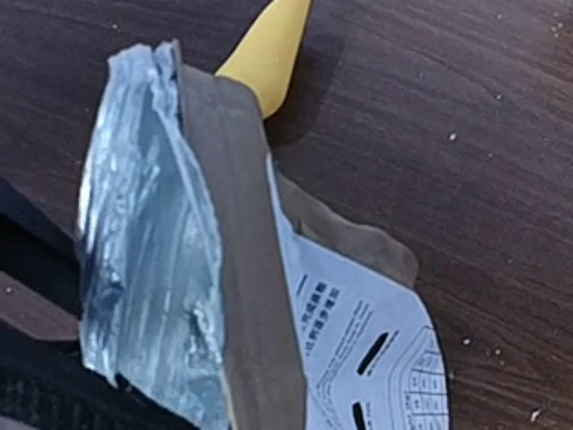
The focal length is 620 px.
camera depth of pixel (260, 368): 10.7 centimeters
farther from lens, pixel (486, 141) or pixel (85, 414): pixel (486, 141)
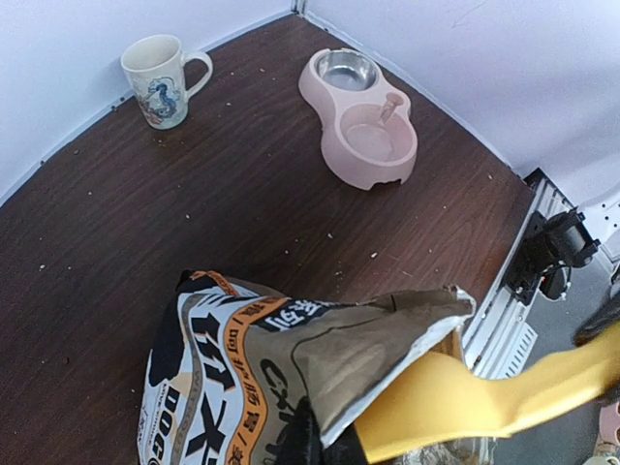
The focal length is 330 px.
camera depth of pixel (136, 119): 48.7 centimeters
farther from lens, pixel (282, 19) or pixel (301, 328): pixel (282, 19)
